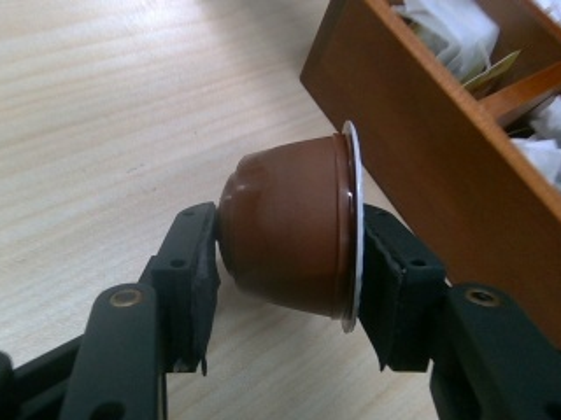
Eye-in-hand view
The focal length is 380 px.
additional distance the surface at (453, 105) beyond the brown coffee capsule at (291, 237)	37 mm.
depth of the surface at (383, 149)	150 mm.
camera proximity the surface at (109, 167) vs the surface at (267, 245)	The surface at (267, 245).
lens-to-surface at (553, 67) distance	136 mm.
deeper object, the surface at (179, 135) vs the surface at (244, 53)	The surface at (244, 53).
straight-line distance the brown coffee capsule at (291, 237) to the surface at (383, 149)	83 mm.
